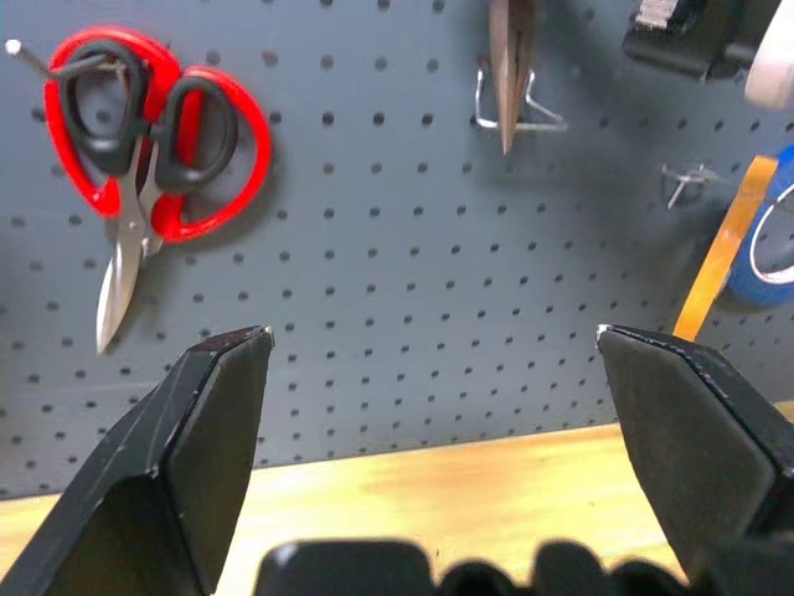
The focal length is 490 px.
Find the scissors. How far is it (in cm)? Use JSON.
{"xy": [161, 118], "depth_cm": 19.8}
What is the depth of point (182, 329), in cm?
27.9
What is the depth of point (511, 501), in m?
0.35
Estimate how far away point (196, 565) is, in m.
0.07
